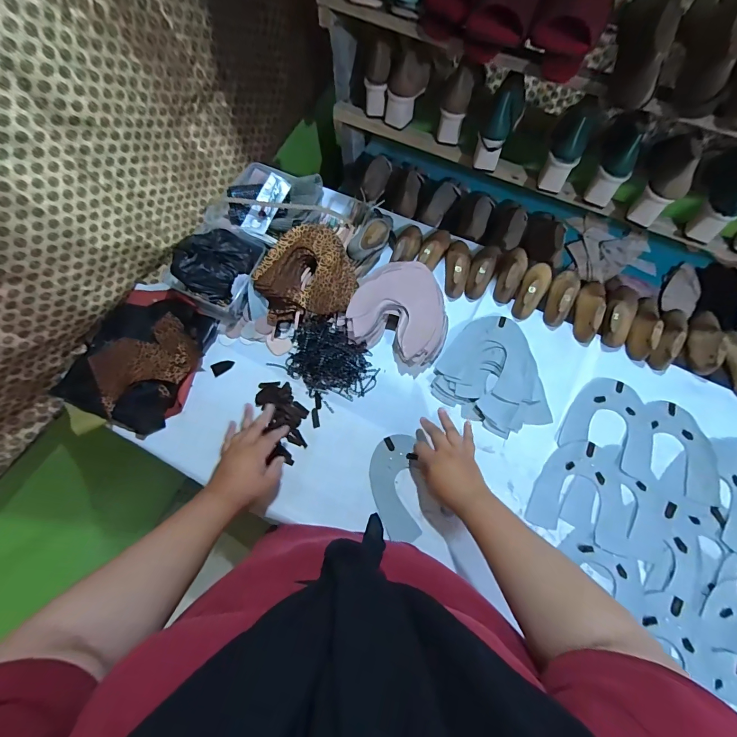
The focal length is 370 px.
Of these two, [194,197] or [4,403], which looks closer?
[4,403]

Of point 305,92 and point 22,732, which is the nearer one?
point 22,732

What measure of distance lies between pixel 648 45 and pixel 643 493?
657 millimetres

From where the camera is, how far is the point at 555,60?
545 millimetres

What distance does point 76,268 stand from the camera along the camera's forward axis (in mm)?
644

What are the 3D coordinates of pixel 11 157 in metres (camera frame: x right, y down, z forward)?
(-0.490, -0.290, 0.510)

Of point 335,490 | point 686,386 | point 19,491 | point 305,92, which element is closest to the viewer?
point 335,490

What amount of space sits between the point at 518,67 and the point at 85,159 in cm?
70.7

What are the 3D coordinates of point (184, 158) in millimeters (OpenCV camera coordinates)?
(-376, -428, 756)

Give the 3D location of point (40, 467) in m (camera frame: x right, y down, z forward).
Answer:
(-0.724, 0.218, 0.819)

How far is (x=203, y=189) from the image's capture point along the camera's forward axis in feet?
2.713

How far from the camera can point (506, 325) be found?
2.400ft

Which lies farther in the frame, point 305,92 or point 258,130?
point 305,92

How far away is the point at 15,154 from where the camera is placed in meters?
0.511

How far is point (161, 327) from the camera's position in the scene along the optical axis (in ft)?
2.347

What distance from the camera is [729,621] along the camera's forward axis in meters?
0.541

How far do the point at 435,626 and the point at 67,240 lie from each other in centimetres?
75.8

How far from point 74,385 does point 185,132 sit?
0.539 meters

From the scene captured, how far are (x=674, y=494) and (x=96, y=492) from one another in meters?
1.280

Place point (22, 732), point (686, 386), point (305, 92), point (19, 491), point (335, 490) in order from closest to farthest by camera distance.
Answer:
point (22, 732)
point (335, 490)
point (686, 386)
point (19, 491)
point (305, 92)

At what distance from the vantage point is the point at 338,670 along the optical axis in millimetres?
212

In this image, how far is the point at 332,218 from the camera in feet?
2.747

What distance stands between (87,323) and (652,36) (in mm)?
1017
